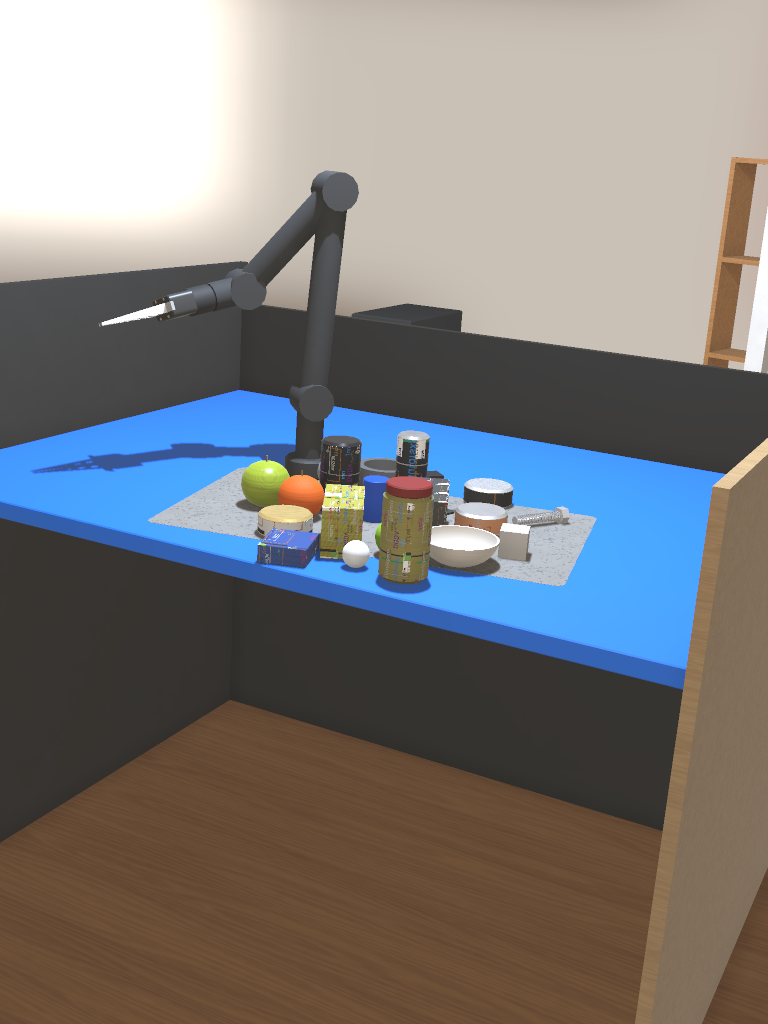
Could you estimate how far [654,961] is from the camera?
5.273 feet

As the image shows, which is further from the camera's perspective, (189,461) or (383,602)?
(189,461)

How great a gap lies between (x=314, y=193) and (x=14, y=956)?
1428 millimetres

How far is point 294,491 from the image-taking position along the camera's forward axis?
195.8cm

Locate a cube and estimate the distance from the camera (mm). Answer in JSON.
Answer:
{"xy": [514, 541], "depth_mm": 1857}

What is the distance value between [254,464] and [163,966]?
903 mm

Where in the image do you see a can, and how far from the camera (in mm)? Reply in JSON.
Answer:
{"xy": [481, 516], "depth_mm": 1951}

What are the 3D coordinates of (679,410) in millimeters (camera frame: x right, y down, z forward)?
(594, -204, 2481)

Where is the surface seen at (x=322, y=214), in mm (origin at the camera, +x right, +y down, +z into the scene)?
(-105, -510, 2115)

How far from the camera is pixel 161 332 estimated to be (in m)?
2.658

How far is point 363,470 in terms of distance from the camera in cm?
213.8

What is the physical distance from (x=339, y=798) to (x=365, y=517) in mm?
987

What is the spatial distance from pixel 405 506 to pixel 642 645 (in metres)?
0.369

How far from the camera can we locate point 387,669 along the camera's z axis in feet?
9.682

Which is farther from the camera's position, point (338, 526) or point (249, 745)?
point (249, 745)

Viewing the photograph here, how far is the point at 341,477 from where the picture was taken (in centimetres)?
200.0

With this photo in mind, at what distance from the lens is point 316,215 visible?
211.9 cm

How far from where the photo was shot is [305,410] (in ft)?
7.170

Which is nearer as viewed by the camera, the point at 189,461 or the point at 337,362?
the point at 189,461
